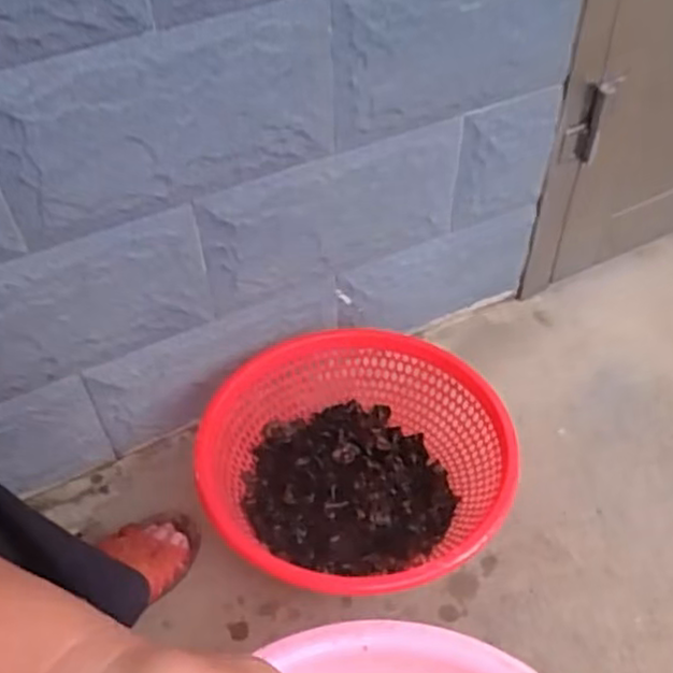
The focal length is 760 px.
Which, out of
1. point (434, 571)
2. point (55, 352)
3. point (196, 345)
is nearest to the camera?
point (434, 571)

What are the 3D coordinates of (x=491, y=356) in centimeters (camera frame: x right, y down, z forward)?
(19.0, 3.1, 92.7)

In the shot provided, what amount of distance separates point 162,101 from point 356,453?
0.353 metres

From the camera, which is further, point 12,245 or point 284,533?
point 284,533

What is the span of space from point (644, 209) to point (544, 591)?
528 millimetres

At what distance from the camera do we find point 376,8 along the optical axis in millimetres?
640

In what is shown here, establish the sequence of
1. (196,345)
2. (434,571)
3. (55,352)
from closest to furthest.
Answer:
1. (434,571)
2. (55,352)
3. (196,345)

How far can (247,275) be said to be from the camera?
746mm

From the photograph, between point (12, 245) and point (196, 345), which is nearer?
point (12, 245)

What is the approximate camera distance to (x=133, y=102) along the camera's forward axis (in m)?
0.590

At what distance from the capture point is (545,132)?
0.803 m

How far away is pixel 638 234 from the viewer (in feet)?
3.330

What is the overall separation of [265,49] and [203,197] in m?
0.124

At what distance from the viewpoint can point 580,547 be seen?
734 mm

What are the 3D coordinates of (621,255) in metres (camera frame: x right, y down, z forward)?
(0.380, -0.098, 1.027)

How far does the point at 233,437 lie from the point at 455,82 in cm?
39.0

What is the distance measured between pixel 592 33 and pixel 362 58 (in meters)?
0.244

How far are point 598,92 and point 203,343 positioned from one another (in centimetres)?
47.1

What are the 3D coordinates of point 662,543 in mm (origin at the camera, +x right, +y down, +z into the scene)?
(332, 213, 737)

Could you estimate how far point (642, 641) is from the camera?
66.6cm

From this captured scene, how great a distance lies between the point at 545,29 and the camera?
0.724 meters

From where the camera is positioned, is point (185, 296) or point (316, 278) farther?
point (316, 278)

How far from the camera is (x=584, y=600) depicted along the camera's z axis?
69.4 centimetres
